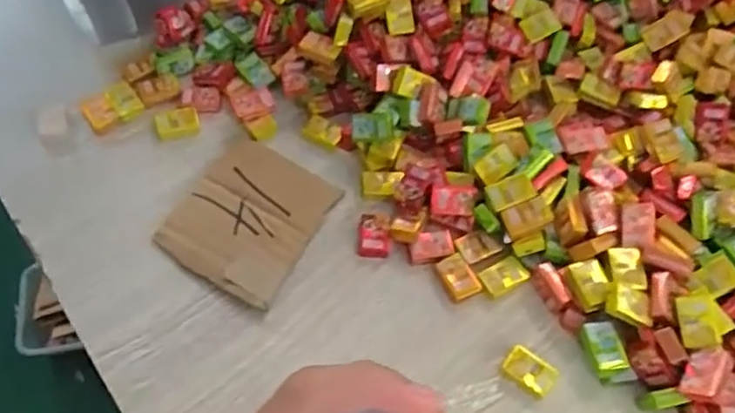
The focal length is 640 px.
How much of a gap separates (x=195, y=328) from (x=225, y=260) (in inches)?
1.62

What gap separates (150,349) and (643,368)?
25.9 cm

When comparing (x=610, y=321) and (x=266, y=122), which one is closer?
(x=610, y=321)

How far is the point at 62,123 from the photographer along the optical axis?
409 millimetres

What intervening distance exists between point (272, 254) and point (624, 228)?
0.660ft

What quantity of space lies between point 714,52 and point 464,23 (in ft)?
0.560

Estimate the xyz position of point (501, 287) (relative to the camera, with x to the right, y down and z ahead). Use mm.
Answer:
(75, 45, 362)

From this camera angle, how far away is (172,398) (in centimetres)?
32.8

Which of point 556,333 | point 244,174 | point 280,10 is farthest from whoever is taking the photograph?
point 280,10

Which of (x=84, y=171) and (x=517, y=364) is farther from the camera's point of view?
(x=84, y=171)

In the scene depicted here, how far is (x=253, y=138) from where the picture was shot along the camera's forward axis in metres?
0.418

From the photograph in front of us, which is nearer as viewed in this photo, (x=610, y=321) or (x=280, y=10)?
(x=610, y=321)

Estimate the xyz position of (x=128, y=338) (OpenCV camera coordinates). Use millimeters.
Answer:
(-128, 71, 344)

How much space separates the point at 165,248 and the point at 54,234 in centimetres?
6.5

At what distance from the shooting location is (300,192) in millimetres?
394

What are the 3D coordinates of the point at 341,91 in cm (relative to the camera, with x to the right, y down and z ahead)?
(-1.7, -7.7, 43.2)

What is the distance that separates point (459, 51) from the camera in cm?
42.2

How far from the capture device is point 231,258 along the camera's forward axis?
36.5 cm

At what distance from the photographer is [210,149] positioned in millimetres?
414

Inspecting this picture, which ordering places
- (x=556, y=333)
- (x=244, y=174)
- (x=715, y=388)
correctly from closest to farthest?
1. (x=715, y=388)
2. (x=556, y=333)
3. (x=244, y=174)

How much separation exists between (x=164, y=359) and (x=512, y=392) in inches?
7.26

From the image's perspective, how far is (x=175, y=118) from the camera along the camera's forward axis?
1.363 feet

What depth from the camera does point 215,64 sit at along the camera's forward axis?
44.1cm
